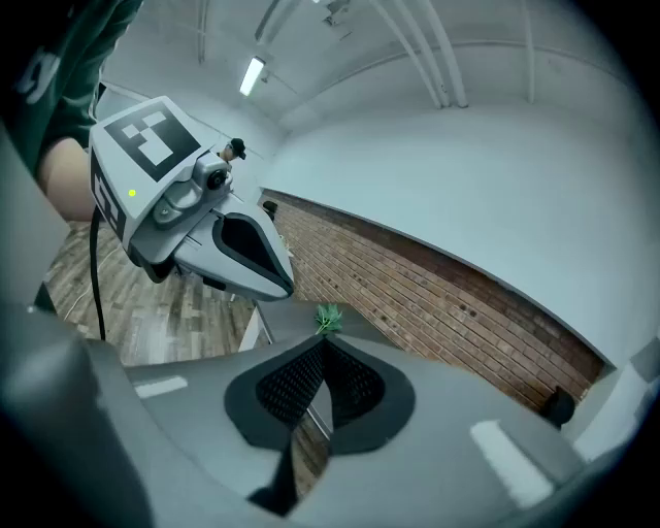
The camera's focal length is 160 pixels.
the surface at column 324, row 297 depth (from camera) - 144.7 cm
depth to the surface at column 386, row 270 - 112.4 cm
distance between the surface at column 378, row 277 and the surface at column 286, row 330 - 80.8 cm
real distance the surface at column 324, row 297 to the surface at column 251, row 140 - 394.5 cm
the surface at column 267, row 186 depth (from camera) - 310.2 cm
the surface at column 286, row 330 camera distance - 57.5 cm
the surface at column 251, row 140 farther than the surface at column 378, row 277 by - 183.5 cm
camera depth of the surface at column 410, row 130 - 109.7 cm
